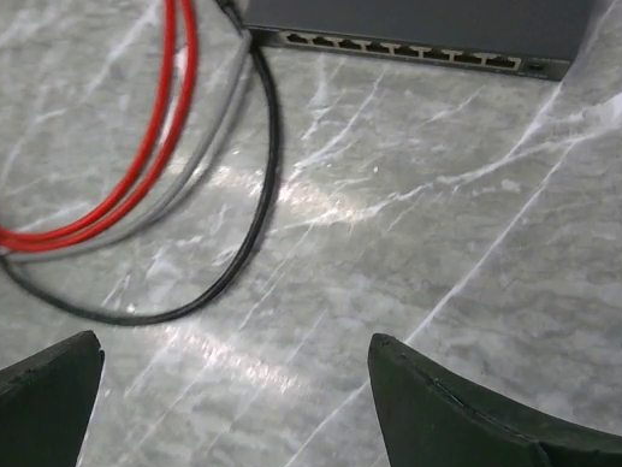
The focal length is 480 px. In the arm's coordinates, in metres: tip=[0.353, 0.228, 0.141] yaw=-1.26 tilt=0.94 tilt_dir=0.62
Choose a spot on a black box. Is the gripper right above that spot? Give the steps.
Black box: pixel (509, 36)
Going straight down, the gripper lands at: (329, 319)
Offset right in the picture ≈ 0.088 m
Offset up in the picture ≈ 0.128 m
Picture right, in the arm's axes = (cos(yaw), sin(yaw)) = (cos(-1.26), sin(-1.26)) = (0.306, -0.952)
Picture up, in the arm's axes = (-sin(yaw), cos(yaw)) = (0.952, 0.306)
Move = offset right · picture right + offset up · picture up = 0.088 · (0.306, -0.952) + 0.128 · (0.952, 0.306) = (0.149, -0.045) m
Target = tip + move = (0.353, 0.228) + (0.149, -0.045) = (0.502, 0.183) m
Distance to move = √(0.149² + (-0.045)²) = 0.156 m
Lined up (within 0.02 m)? 0.156 ≥ 0.02, so no
